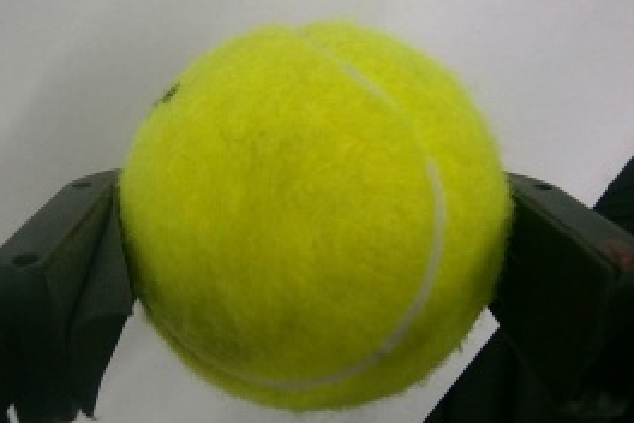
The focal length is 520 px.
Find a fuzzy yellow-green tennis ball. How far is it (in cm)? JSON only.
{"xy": [315, 191], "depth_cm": 6.0}
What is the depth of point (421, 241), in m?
0.062
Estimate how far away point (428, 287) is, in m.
0.065
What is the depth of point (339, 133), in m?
0.062
